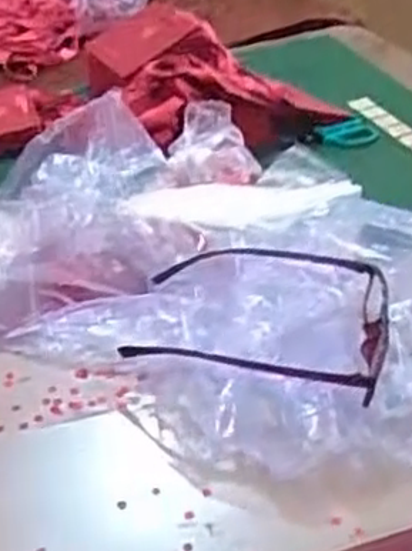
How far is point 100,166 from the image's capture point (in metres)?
0.687

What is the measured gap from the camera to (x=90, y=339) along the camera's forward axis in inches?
22.13

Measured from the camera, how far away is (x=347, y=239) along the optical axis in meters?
0.661

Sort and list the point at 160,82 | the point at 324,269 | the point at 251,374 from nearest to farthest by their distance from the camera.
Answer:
1. the point at 251,374
2. the point at 324,269
3. the point at 160,82

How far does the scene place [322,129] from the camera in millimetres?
1341

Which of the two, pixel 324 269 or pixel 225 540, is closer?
pixel 225 540

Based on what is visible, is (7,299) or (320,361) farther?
(7,299)

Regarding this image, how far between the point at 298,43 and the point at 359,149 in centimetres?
36.8

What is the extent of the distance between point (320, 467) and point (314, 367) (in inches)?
2.18

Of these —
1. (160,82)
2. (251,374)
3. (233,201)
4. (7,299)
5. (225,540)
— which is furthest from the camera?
(160,82)

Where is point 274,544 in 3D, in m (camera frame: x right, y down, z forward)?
(0.033, 0.128, 0.453)

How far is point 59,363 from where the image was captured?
56.1cm

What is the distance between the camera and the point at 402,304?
23.51 inches

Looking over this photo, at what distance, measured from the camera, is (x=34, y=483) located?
487 mm

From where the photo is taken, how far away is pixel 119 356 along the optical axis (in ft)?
1.812

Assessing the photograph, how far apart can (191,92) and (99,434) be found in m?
0.852

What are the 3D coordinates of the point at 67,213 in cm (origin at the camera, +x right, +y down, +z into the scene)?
(-10.6, -4.8, 70.2)

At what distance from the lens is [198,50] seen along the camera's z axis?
1.402 m

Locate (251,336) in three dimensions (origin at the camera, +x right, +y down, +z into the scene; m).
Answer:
(0.026, 0.034, 0.526)

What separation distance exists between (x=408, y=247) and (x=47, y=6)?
48.14 inches

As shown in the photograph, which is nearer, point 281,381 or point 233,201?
point 281,381

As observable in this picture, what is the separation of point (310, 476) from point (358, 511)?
29 mm

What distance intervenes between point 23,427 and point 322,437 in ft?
0.545
